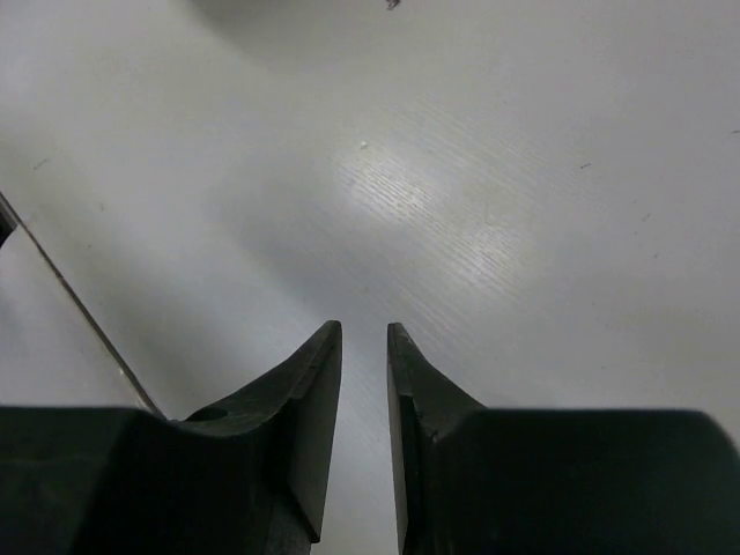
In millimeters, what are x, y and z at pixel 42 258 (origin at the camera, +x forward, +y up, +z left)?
(471, 17, 355)

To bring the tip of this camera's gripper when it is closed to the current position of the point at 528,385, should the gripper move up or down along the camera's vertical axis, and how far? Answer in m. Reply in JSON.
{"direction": "down", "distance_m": 0.048}

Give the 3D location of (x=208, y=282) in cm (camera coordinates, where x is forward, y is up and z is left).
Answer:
(38.0, -0.7, 14.4)

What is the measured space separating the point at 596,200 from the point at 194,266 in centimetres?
31.4

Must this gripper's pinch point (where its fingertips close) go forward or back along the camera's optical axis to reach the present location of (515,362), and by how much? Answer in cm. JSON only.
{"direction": "forward", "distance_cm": 12.6}

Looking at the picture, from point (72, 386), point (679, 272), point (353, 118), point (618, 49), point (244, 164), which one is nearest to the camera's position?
point (679, 272)

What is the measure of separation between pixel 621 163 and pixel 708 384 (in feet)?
0.430

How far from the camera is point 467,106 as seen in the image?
311mm

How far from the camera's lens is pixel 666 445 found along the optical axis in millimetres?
32

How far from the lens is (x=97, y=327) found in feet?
1.392

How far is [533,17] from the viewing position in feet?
0.990

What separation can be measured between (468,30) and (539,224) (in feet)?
0.496

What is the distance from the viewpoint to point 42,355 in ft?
1.470

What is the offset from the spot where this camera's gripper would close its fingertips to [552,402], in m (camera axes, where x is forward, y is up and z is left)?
(0.115, -0.056, -0.106)

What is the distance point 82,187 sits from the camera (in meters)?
0.466

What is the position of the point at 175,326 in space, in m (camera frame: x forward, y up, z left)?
(0.388, -0.045, 0.176)

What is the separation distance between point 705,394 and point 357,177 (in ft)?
0.830

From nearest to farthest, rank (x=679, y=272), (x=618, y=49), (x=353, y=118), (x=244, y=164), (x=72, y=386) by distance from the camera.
(x=679, y=272) → (x=618, y=49) → (x=353, y=118) → (x=244, y=164) → (x=72, y=386)

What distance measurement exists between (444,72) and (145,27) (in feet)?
1.117

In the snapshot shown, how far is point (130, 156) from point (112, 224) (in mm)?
69

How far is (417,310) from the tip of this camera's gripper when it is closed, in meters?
0.158

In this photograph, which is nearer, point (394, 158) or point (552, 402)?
point (552, 402)

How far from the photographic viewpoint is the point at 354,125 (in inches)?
13.59

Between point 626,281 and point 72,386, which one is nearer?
point 626,281

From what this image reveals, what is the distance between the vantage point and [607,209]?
0.877 ft

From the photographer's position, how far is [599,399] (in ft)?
0.837

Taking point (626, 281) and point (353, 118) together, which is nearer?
point (626, 281)
